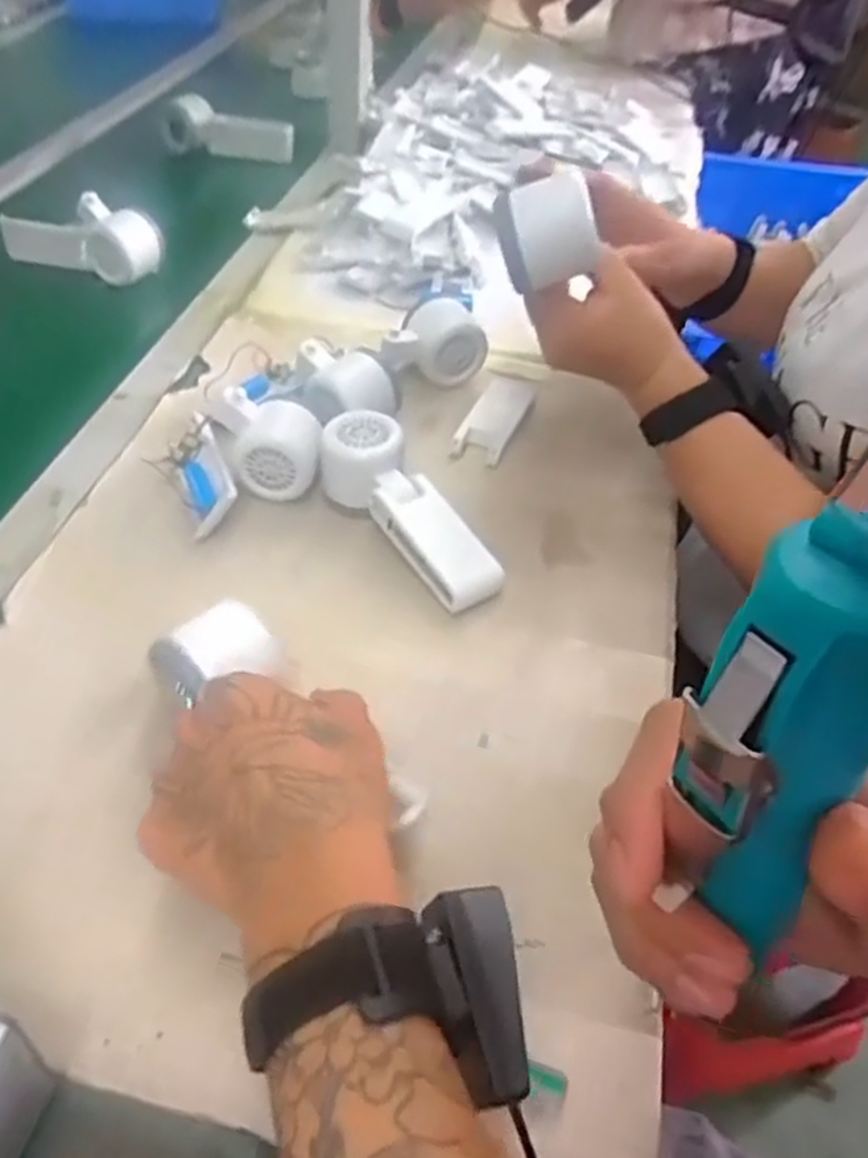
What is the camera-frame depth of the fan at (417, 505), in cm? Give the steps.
Edge pixels: (333, 418), (471, 609)
Physical size across the view ≈ 15.4 cm
Size in pixels = √((471 − 333)² + (609 − 418)²) = 236 px
Focal length ≈ 840 px
Depth = focal length × physical size ÷ size in pixels = 840 × 15.4 ÷ 236 = 54.8 cm
